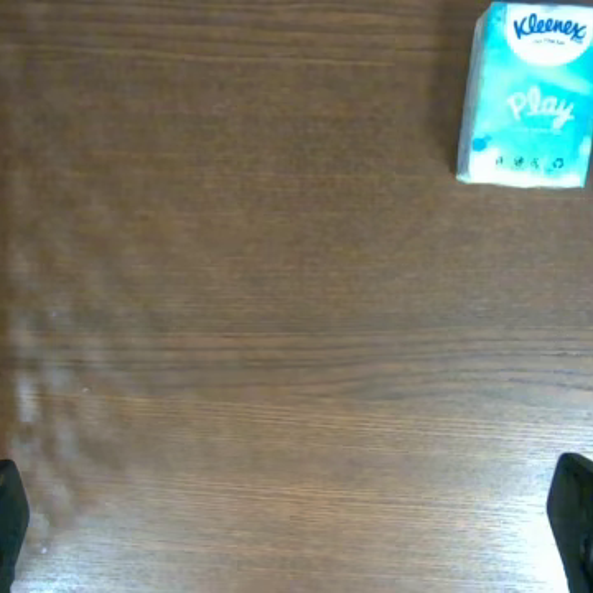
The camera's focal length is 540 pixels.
Q: how much do i slide the jaws over and up or down so they're lined up on the Kleenex tissue pack at (541, 42)
A: Lining up the fingers on the Kleenex tissue pack at (541, 42) means moving them 10.7 cm to the right and 7.1 cm up.
Q: remaining TCP advance to the Kleenex tissue pack at (541, 42)?
A: The Kleenex tissue pack at (541, 42) lies ahead of the gripper tips, along the gripper axis, by 18.0 cm.
